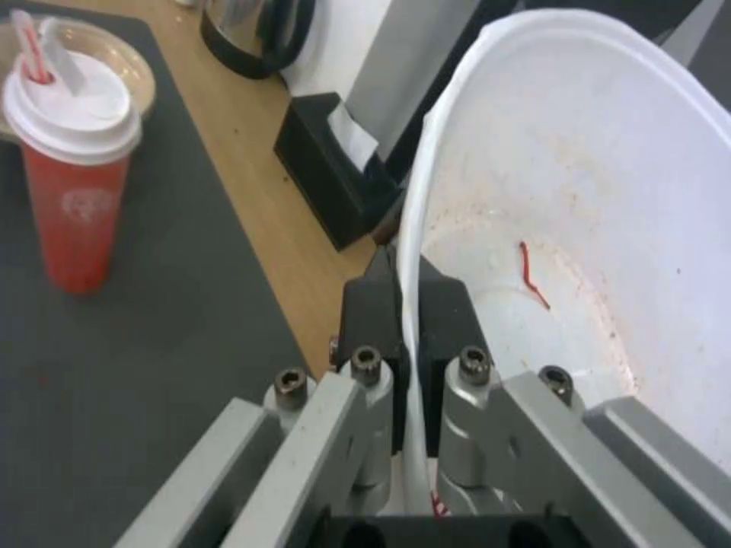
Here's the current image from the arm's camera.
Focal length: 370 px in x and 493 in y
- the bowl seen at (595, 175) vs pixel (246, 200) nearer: the bowl seen at (595, 175)
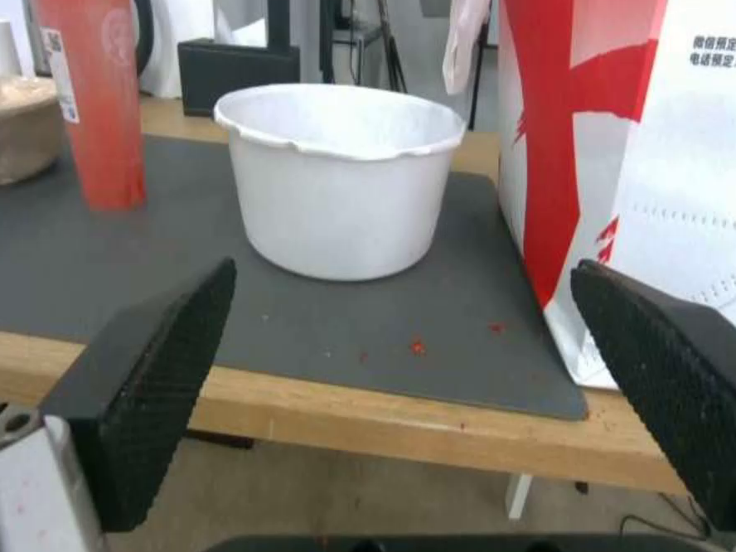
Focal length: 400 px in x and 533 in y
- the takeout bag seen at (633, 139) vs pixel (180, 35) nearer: the takeout bag seen at (633, 139)
